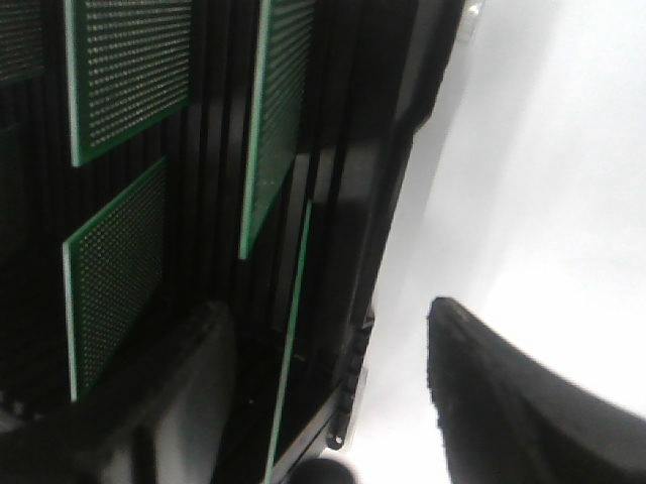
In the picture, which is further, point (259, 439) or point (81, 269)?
point (259, 439)

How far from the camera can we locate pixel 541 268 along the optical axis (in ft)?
0.590

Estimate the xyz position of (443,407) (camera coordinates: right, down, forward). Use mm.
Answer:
(26, 40, 106)

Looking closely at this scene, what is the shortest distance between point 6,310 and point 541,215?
0.208 meters

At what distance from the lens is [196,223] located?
0.680 feet

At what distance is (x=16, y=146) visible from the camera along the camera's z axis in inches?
8.90

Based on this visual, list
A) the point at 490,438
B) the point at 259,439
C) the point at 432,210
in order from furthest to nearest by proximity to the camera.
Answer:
1. the point at 432,210
2. the point at 259,439
3. the point at 490,438

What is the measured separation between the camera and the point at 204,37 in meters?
0.176

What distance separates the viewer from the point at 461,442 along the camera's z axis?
0.096m

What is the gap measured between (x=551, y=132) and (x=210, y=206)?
130 mm

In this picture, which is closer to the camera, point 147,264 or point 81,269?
point 81,269

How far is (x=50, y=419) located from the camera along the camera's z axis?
0.224 feet

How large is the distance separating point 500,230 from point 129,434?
5.90 inches

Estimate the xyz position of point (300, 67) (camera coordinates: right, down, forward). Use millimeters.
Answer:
(-7, -46, 149)

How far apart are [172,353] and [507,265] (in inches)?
5.28

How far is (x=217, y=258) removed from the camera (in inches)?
8.25

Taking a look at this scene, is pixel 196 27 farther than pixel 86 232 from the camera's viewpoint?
Yes

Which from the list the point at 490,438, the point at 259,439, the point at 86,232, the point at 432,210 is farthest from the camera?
the point at 432,210

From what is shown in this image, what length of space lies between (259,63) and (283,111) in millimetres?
35

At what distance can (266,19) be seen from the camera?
3.67 inches

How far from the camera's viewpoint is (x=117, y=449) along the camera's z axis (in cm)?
6.1

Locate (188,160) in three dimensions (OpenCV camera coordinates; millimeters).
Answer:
(-54, -23, 197)

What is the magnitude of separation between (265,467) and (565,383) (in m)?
0.111
